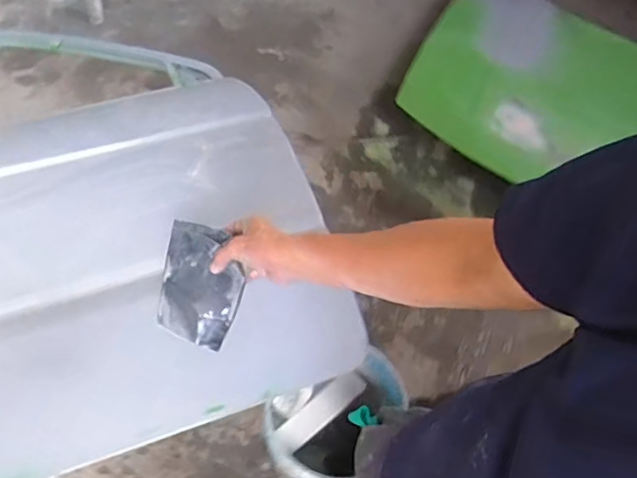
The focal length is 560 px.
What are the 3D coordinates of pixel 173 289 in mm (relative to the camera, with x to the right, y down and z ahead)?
(-192, 66, 732)

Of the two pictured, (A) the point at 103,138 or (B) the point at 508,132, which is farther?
(B) the point at 508,132

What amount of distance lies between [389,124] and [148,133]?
3.557ft

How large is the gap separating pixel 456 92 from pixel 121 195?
111.3cm

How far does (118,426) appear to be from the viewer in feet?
2.79

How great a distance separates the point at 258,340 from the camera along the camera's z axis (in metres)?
0.92

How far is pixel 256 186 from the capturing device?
1041 millimetres

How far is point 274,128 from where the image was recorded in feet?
3.57

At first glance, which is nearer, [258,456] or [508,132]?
[258,456]

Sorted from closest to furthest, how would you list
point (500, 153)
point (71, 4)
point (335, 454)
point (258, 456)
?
point (335, 454) < point (258, 456) < point (500, 153) < point (71, 4)

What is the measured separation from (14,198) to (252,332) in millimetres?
485

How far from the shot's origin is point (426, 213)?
5.925 feet

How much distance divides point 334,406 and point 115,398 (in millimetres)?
536

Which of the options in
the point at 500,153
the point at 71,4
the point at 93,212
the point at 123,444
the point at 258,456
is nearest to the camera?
the point at 123,444

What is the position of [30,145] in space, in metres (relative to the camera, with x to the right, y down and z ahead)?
(-0.558, -0.182, 1.053)

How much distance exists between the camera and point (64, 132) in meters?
1.07

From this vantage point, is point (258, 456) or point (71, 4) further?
point (71, 4)

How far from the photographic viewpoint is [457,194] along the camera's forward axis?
6.188 ft

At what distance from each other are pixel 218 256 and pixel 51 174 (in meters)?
0.47

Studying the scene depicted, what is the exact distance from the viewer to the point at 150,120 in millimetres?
1091

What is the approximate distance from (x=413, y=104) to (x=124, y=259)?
106.2cm

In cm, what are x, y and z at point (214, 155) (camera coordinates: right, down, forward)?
(-19.7, -15.8, 104.9)

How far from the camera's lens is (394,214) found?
175.4cm
